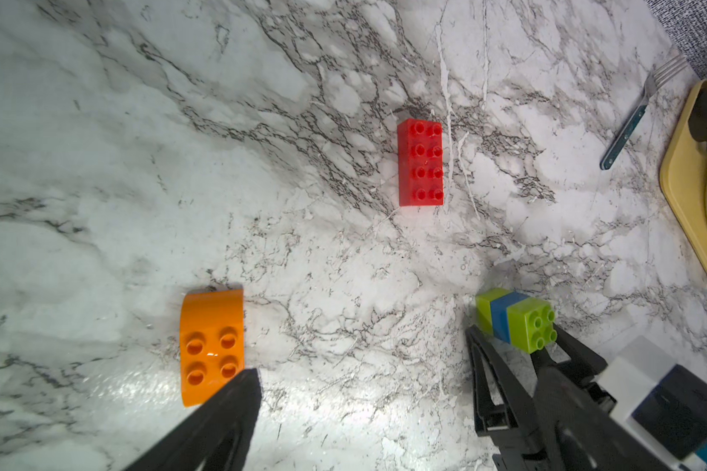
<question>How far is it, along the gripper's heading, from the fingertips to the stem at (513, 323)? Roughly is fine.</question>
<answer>Something like 11 centimeters.</answer>
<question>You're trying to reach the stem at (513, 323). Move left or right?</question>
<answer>Right, that's it.</answer>
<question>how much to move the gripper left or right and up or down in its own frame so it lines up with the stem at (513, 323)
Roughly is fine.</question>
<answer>It's 10 centimeters to the right and 9 centimeters down in the gripper's frame.</answer>
